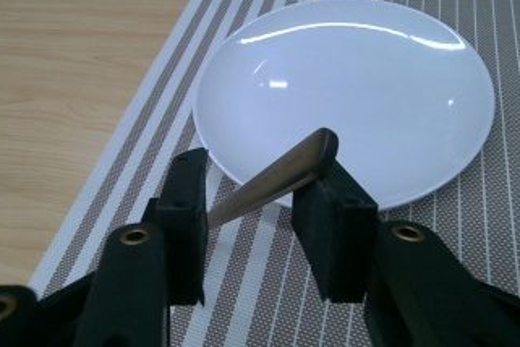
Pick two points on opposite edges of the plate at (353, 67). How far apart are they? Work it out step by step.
Real size ≈ 19.7 cm
Opposite edges: (202, 73), (491, 123)
Size in pixels = √((491 - 202)² + (123 - 73)²) = 293 px
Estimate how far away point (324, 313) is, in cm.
18.9
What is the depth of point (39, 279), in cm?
23.4
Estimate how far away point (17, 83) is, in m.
0.359
